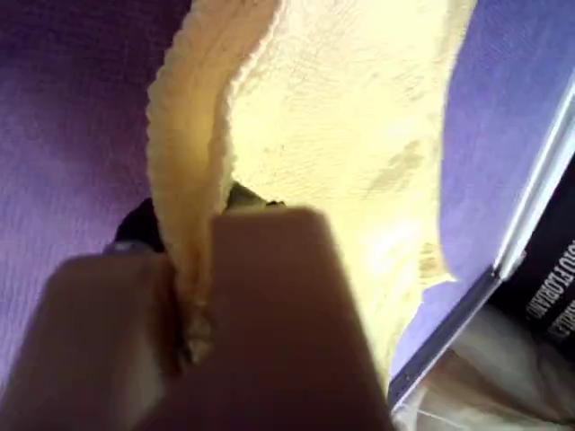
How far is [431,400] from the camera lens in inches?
32.42

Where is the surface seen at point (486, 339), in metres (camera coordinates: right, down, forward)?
(0.375, 0.200, 0.804)

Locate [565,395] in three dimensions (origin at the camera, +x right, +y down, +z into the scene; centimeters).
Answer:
(47.1, 27.3, 74.0)

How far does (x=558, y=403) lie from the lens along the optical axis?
2.417 ft

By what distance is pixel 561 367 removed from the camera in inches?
30.15

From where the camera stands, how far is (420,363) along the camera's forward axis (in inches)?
23.31

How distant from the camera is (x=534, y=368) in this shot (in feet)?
2.510

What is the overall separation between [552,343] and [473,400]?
0.169 metres

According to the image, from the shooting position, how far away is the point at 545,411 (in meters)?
0.737

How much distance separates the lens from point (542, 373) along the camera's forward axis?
75.9 cm

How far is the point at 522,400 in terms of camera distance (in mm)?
754

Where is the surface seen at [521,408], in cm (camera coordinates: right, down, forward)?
(40.7, 29.7, 75.1)

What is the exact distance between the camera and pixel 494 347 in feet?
2.609
